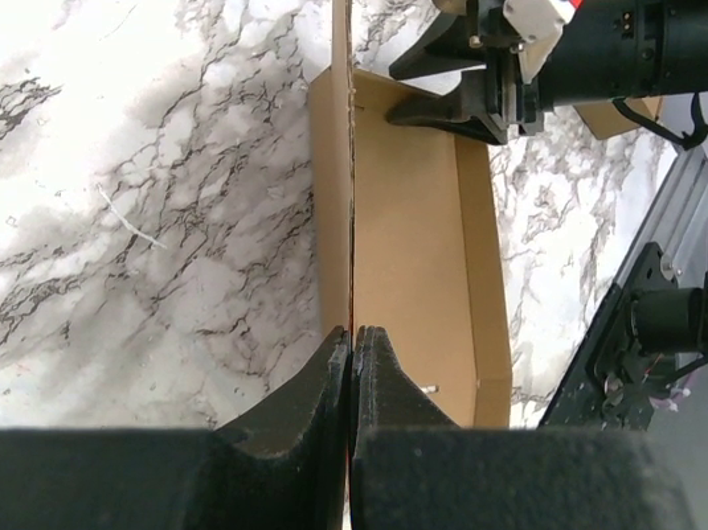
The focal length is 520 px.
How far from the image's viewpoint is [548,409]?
43.0 cm

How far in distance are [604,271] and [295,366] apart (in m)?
0.349

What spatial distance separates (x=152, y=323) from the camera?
26.0 cm

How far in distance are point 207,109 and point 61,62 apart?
0.229 ft

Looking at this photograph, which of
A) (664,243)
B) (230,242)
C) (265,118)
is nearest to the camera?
(230,242)

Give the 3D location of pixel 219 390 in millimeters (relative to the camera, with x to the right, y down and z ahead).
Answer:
(-70, 66, 273)

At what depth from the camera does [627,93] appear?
25.6cm

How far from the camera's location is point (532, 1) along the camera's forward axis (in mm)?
187

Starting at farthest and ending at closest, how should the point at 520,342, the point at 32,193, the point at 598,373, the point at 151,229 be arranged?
1. the point at 598,373
2. the point at 520,342
3. the point at 151,229
4. the point at 32,193

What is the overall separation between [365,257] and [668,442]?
16.62 inches

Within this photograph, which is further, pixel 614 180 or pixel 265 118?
pixel 614 180

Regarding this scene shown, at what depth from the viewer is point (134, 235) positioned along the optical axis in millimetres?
261

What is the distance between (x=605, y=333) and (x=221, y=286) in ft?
1.215

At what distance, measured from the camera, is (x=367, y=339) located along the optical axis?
13.1 cm

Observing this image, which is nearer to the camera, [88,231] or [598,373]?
[88,231]

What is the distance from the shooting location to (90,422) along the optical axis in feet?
0.784

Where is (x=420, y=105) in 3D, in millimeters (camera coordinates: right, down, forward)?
(42, -100, 325)

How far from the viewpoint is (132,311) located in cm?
25.6

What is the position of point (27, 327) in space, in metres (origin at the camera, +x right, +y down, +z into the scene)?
(-0.142, 0.027, 0.231)

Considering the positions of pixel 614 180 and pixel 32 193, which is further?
pixel 614 180

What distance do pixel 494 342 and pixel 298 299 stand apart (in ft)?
0.493

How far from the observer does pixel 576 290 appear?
1.534 feet
